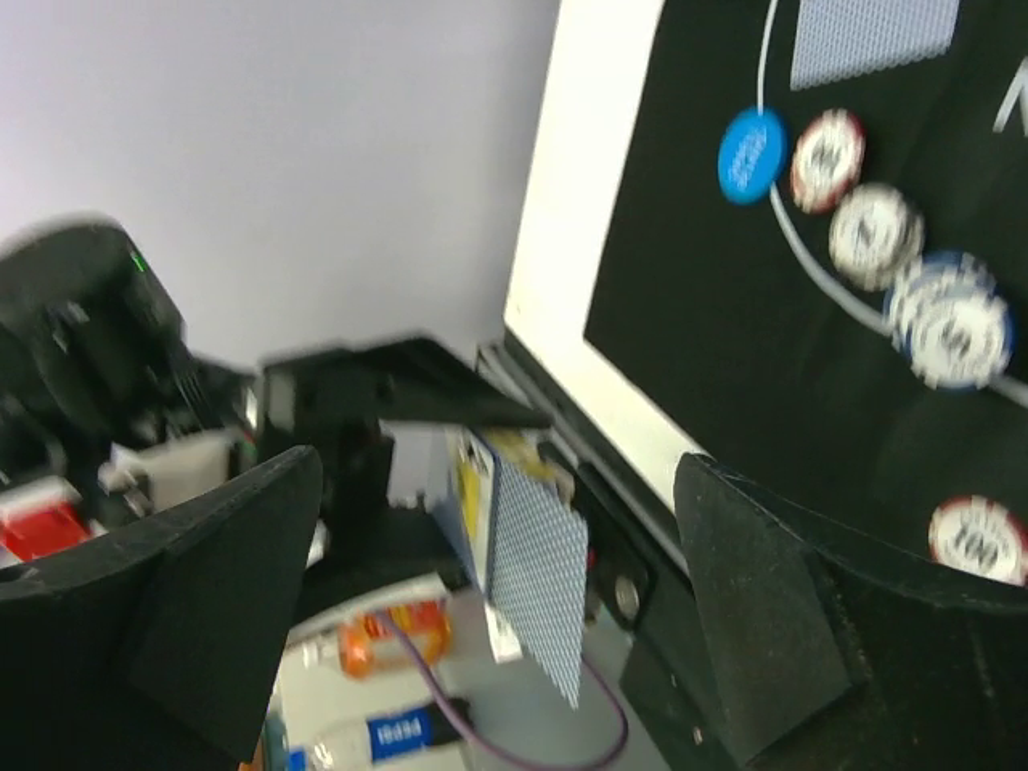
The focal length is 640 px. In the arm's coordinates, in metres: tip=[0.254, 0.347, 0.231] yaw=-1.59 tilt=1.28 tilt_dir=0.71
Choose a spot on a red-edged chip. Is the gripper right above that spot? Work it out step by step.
Red-edged chip: pixel (829, 148)
Where the gripper would land: right of the picture
Gap right in the picture ≈ -0.093 m
Gap up in the picture ≈ 0.126 m
Picture right, in the arm's axes = (cos(yaw), sin(yaw)) = (cos(-1.59), sin(-1.59)) = (-0.019, -1.000)
Picture up, in the arm's axes = (-sin(yaw), cos(yaw)) = (1.000, -0.019)
Move = gap right · picture right + gap up · picture up = -0.093 · (-0.019, -1.000) + 0.126 · (1.000, -0.019) = (0.128, 0.091) m
Goal = tip + move = (0.254, 0.347) + (0.128, 0.091) = (0.382, 0.438) m
Distance to move = √(0.128² + 0.091²) = 0.157 m
Lined up (within 0.02 m)? 0.157 ≥ 0.02, so no
